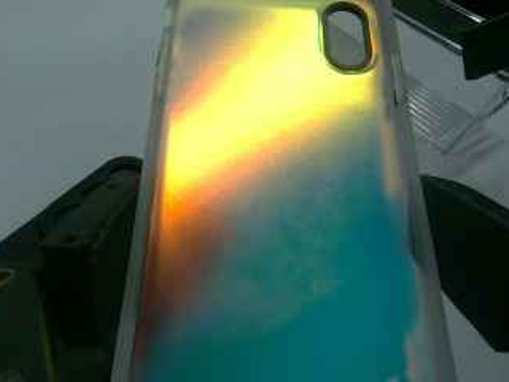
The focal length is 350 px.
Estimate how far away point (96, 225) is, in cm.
7.1
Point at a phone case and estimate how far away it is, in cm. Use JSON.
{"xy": [287, 293], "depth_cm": 7.9}
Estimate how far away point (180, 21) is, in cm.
9.8
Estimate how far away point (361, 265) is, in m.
0.081
